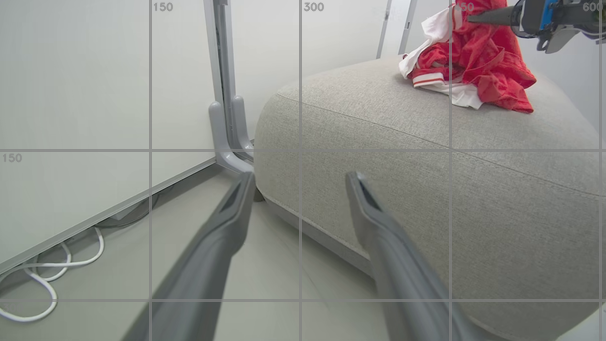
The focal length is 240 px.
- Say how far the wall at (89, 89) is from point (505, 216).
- 65.0 centimeters.
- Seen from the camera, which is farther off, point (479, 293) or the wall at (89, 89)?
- The wall at (89, 89).
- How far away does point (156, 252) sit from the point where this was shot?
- 53.3 centimeters.
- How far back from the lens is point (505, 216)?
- 25.3 centimeters.
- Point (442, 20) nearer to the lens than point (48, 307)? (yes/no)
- Yes.
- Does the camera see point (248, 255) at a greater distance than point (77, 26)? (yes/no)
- Yes.
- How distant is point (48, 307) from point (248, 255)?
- 36.6 centimeters.
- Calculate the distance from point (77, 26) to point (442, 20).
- 57.4 centimeters.
